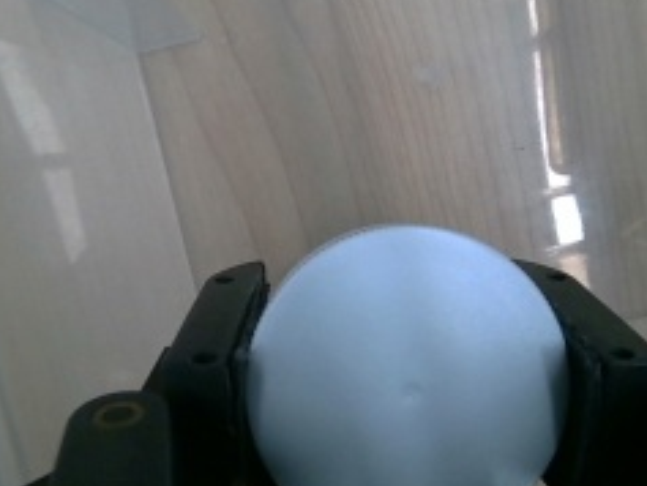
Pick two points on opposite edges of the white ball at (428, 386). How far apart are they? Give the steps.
True span ≈ 4.2 cm
Endpoints: (249, 386), (566, 386)
Span in pixels = 566 − 249 = 317 px
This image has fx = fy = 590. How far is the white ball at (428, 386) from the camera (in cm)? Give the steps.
Distance = focal length × true span ÷ span in pixels = 590 × 4.2 ÷ 317 = 7.8 cm
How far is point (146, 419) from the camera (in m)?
0.068
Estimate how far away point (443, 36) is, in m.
0.144
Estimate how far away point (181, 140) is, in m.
0.148
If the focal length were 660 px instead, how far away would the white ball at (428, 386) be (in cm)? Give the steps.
Distance = focal length × true span ÷ span in pixels = 660 × 4.2 ÷ 317 = 8.7 cm
